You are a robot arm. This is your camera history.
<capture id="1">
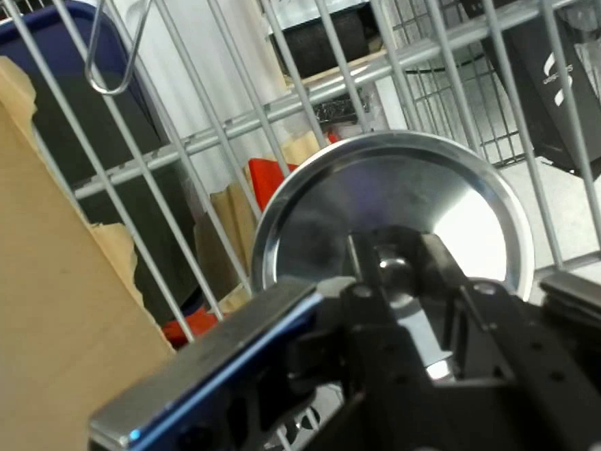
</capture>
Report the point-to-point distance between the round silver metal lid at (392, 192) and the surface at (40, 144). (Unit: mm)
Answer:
163
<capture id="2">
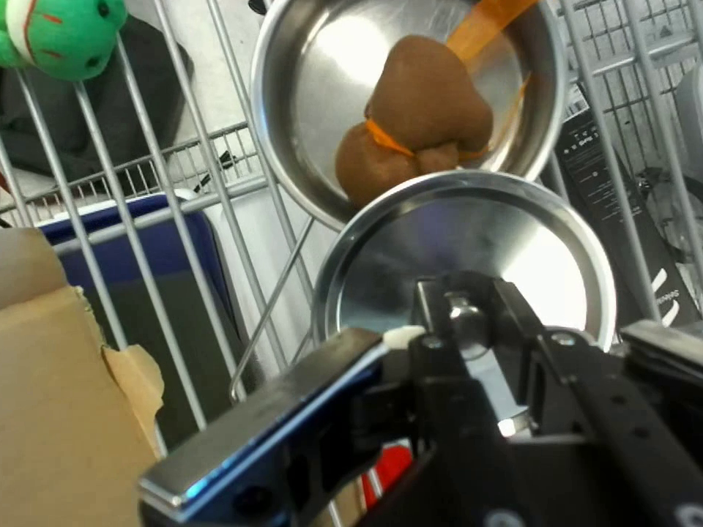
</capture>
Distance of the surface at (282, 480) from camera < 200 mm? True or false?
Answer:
True
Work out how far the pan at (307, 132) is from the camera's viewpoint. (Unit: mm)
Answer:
196
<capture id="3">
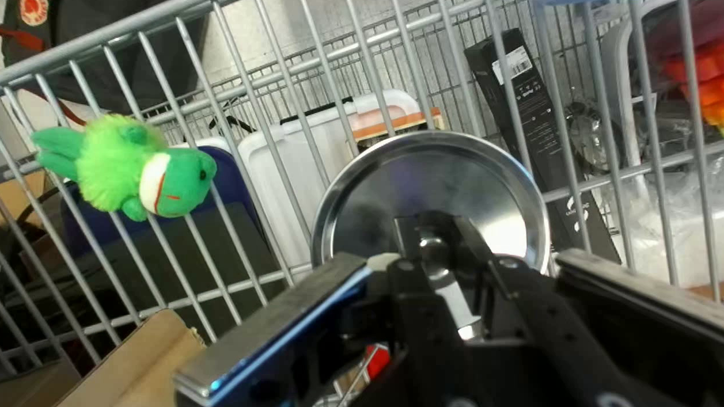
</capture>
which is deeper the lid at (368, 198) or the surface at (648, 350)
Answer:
lid at (368, 198)
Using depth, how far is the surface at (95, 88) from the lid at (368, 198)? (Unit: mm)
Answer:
841
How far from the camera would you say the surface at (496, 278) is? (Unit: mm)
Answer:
123
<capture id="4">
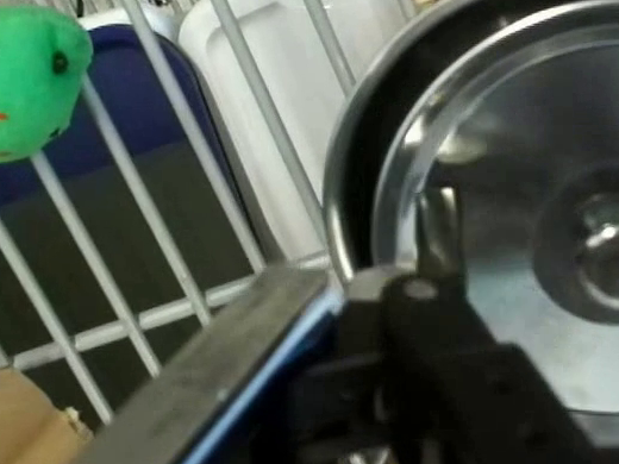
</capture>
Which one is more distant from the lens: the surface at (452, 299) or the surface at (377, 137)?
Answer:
surface at (377, 137)
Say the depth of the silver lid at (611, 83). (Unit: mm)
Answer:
164
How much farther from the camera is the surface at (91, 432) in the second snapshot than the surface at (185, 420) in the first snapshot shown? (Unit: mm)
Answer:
120
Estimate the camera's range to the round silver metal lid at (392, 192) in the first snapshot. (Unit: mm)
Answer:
188
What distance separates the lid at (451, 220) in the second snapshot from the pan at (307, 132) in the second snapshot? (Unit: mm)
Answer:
62
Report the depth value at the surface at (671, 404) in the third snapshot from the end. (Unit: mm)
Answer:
112
